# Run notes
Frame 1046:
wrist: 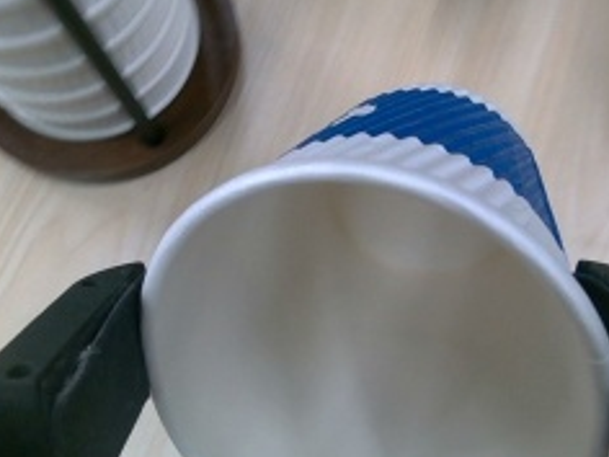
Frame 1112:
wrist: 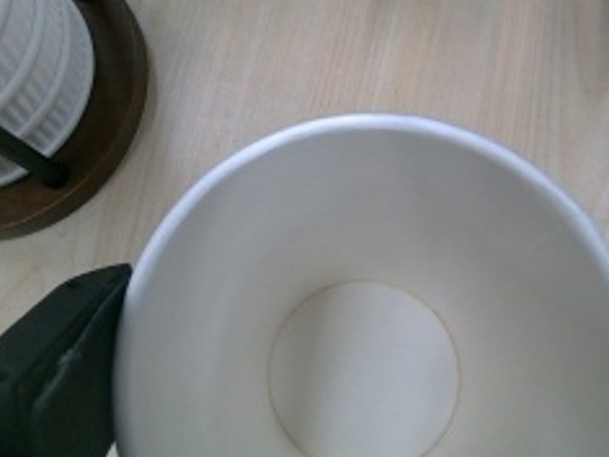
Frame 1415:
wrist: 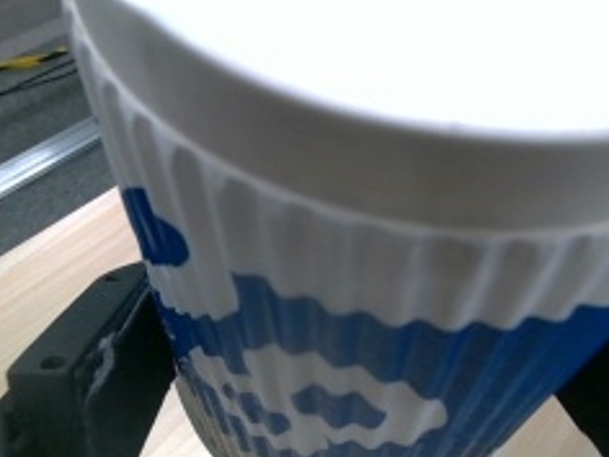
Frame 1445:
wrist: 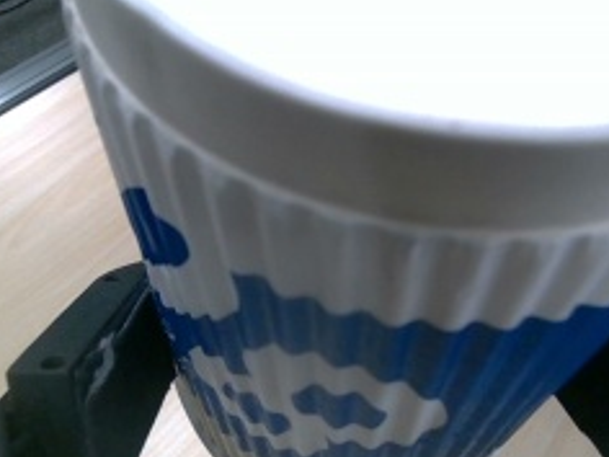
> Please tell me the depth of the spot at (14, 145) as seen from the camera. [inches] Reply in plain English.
It's roughly 18.0 inches from the lens.
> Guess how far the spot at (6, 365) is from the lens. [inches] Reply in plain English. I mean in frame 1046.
About 2.6 inches from the camera.
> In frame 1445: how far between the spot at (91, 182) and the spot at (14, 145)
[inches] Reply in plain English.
About 2.9 inches, straight-line.
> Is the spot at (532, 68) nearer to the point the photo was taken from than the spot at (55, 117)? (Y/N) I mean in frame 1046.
N.
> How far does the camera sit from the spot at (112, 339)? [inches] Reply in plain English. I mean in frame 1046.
It's roughly 3.1 inches from the lens.
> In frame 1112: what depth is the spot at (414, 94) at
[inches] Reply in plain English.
About 7.5 inches from the camera.
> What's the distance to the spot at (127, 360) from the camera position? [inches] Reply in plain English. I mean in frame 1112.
It's about 3.2 inches away.
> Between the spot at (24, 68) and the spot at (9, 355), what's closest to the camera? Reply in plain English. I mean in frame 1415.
The spot at (9, 355) is closer.
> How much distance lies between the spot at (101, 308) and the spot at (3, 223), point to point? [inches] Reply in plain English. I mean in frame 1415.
Estimated: 54.0 inches.
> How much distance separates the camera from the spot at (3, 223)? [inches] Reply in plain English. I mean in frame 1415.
About 50.5 inches from the camera.
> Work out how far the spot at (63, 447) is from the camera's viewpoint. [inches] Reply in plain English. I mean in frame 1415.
Maybe 2.6 inches.
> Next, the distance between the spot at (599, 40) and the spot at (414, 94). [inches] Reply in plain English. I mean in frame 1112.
Around 2.6 inches.
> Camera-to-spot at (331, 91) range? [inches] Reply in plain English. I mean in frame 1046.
Roughly 8.7 inches from the viewpoint.
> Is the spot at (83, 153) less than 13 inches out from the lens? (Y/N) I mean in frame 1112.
Y.
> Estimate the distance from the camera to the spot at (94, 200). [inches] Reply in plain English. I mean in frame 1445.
That's 17.2 inches.
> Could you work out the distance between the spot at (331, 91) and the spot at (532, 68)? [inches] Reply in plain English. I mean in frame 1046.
Roughly 3.2 inches in a straight line.
